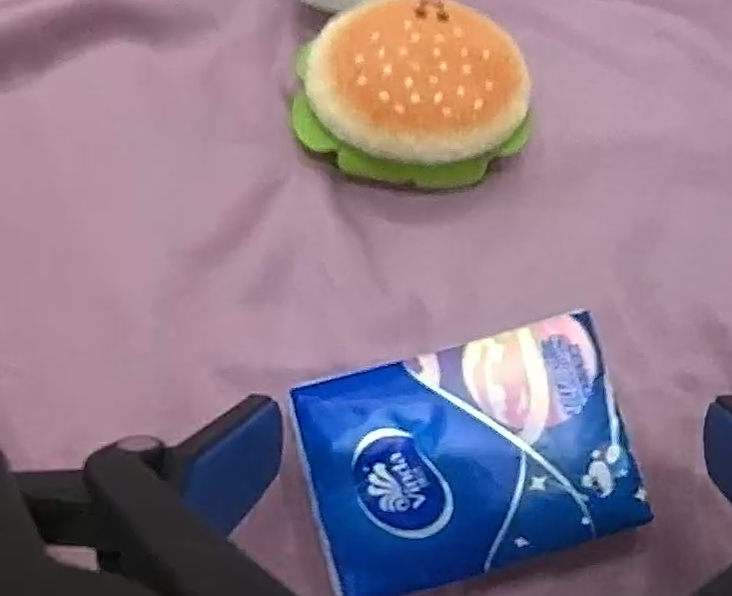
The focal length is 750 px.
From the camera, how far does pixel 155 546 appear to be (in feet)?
0.255

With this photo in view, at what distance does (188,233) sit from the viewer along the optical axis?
0.662 ft

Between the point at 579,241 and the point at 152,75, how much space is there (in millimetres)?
138

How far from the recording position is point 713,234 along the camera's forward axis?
0.619ft

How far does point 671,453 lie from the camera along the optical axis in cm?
17.2

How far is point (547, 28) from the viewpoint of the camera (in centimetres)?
21.8

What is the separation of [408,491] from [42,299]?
4.57 inches

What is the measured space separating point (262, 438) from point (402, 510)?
3.7 centimetres

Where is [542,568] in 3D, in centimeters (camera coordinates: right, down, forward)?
(4.0, 6.5, 16.7)

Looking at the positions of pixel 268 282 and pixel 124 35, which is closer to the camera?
pixel 268 282

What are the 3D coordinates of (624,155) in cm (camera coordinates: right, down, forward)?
(7.4, -4.1, 20.2)

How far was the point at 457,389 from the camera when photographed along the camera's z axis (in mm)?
163

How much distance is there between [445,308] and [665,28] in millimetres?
119

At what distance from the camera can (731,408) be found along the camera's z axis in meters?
0.125

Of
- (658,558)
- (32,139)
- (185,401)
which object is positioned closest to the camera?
(658,558)

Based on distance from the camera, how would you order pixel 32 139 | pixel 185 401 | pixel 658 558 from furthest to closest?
pixel 32 139, pixel 185 401, pixel 658 558

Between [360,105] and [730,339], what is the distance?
0.114 metres

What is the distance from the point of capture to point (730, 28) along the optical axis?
0.697 ft

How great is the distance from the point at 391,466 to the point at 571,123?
4.46 inches

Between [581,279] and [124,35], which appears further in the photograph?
[124,35]

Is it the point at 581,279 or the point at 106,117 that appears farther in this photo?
the point at 106,117

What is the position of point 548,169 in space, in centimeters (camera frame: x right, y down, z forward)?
(5.1, -3.6, 20.2)

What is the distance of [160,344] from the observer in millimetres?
192
